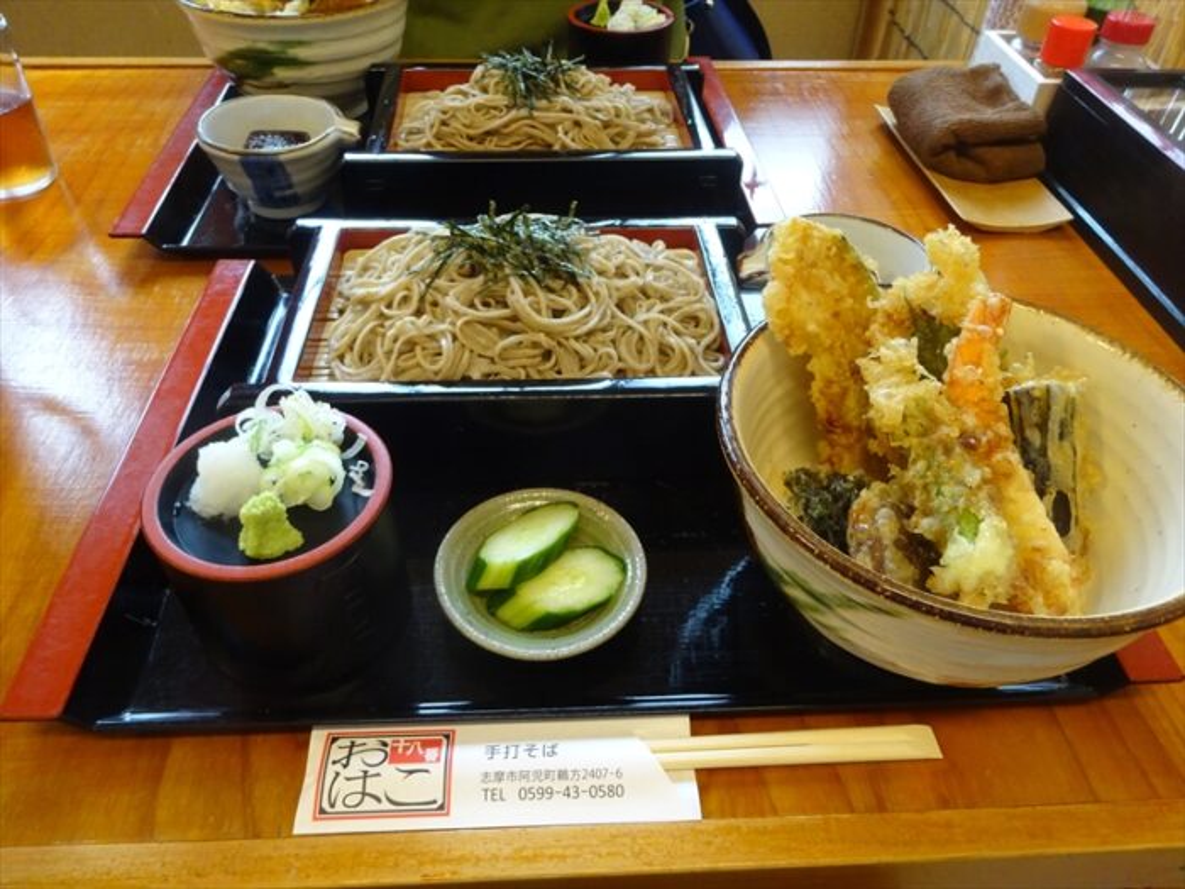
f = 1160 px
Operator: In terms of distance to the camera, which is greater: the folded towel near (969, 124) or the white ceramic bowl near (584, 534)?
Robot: the folded towel
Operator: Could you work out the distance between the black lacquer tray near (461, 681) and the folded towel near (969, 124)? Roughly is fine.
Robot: 49cm
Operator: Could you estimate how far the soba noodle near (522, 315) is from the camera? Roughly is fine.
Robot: 56cm
